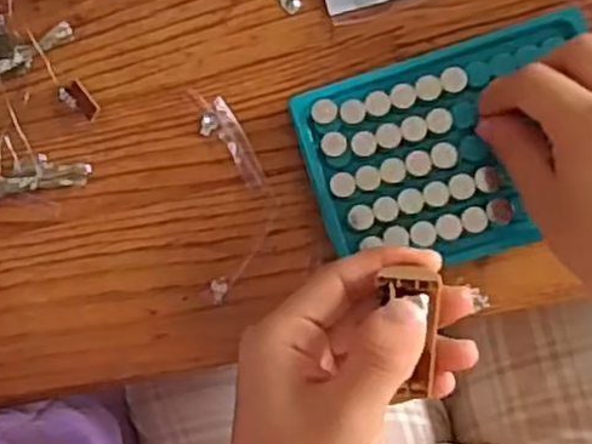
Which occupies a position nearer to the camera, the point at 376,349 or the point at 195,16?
the point at 376,349

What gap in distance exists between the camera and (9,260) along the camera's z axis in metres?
0.376

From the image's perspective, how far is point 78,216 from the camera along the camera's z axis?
0.378 m

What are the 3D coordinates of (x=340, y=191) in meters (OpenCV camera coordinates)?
(0.019, -0.014, 0.370)

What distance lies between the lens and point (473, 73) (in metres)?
0.376

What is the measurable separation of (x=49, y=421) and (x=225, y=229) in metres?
0.130

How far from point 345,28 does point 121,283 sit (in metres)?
0.163

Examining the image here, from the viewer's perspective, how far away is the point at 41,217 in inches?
14.85

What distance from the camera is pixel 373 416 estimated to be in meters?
0.273

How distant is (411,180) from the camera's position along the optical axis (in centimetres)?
37.4

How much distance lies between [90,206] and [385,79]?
0.151 meters

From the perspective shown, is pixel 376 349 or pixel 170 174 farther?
pixel 170 174

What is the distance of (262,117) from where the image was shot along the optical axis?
1.263 ft

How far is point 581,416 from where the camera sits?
1.390 feet

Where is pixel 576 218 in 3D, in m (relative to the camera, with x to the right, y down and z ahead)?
(0.103, -0.002, 0.325)

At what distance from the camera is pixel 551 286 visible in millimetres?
391

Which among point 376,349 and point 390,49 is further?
point 390,49

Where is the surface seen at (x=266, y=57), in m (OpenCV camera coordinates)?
(-0.015, -0.080, 0.386)

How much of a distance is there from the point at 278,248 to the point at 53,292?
0.370 ft

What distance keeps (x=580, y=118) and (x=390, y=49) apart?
0.103 metres
